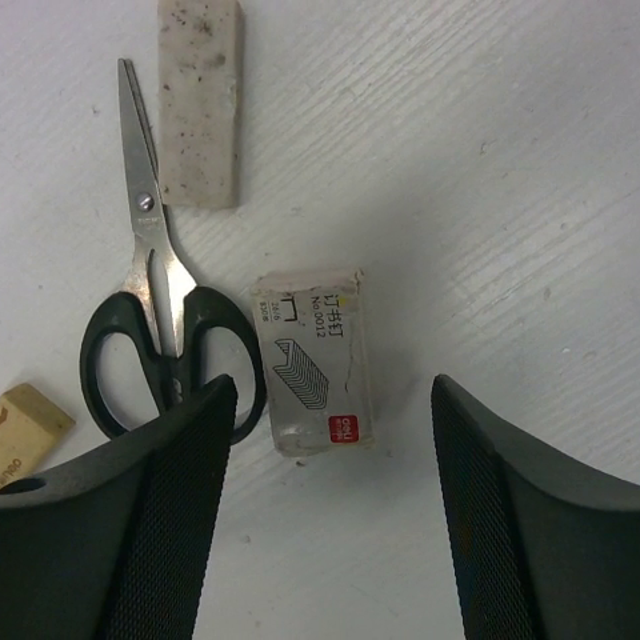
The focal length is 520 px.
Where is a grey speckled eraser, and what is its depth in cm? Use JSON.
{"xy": [202, 32], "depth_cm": 13.3}
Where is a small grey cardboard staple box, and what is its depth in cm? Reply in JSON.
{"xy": [308, 314], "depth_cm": 14.6}
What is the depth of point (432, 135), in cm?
14.7
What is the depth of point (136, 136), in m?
0.148
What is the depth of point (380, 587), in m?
0.186
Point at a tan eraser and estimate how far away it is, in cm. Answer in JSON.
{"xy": [23, 426], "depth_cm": 16.0}
